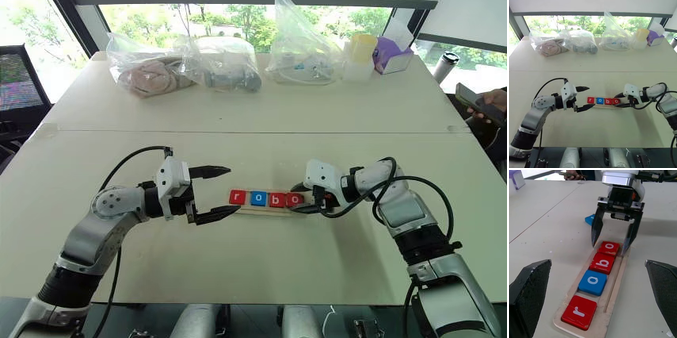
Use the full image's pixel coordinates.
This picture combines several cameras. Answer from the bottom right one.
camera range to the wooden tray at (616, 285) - 190 mm.
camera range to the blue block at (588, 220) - 327 mm.
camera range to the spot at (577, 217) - 359 mm.
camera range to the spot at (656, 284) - 91 mm.
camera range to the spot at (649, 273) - 102 mm.
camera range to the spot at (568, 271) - 216 mm.
